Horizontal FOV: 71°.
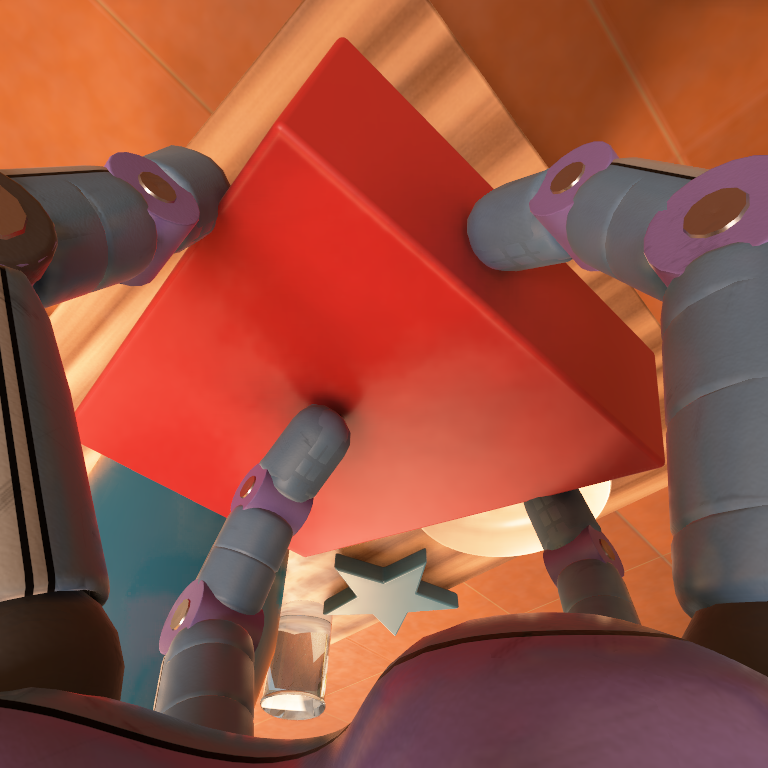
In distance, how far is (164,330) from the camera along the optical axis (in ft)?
0.574

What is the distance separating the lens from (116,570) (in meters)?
0.316

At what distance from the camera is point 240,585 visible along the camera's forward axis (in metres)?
0.155

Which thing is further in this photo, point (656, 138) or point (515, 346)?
point (656, 138)

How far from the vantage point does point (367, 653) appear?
2071mm

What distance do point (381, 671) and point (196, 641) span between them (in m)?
2.299

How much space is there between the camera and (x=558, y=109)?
90.0cm

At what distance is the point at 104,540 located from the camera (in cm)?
33.1

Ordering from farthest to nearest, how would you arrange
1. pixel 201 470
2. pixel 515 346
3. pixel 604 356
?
pixel 201 470 → pixel 604 356 → pixel 515 346

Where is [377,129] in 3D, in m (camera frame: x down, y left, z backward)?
(-0.063, 0.002, -0.133)

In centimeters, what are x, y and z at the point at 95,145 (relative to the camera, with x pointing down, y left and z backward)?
(-42.1, 50.9, -94.4)

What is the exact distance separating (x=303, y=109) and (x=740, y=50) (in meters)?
1.042

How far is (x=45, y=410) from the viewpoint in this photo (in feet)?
0.207

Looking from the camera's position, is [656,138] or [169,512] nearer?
[169,512]

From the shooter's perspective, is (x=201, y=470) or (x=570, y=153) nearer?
(x=570, y=153)

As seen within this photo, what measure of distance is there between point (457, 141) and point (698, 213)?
29.4cm

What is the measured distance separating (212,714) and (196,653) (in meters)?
0.018

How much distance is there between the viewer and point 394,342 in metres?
0.153

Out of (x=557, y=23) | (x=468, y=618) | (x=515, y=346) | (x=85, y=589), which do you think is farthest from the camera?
(x=468, y=618)

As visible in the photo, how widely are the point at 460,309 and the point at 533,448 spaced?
0.064 m

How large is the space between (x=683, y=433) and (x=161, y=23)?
102.8 cm

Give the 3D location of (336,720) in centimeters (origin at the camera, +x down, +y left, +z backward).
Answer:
(155.2, 21.9, -246.7)

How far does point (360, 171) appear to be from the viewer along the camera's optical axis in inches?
4.80
